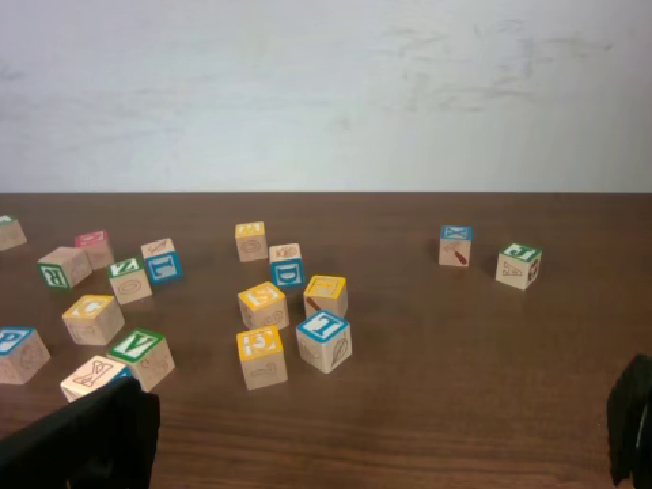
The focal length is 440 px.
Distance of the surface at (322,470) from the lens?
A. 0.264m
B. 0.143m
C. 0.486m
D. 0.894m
A.
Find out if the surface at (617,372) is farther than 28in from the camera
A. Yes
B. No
B.
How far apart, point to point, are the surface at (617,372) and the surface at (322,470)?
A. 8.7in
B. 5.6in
A.
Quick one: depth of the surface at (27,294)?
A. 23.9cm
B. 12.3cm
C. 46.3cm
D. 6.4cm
C.
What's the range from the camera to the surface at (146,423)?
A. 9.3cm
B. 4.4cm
A.
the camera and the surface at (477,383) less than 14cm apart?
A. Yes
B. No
B.
